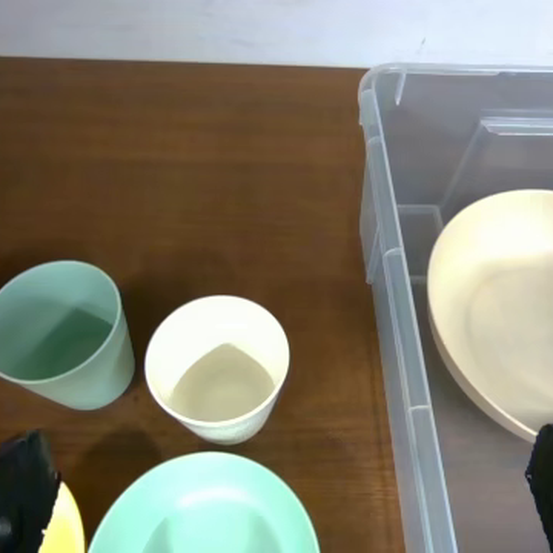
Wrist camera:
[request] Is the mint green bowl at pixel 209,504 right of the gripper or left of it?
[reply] left
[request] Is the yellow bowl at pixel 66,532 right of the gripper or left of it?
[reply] left
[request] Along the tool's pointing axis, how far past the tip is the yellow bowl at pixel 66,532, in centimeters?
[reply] 11.8
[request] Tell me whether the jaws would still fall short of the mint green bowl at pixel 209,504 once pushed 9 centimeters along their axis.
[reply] Yes.
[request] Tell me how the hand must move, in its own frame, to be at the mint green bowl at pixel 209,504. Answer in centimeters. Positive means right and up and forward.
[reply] [-5.3, -18.5, 14.0]
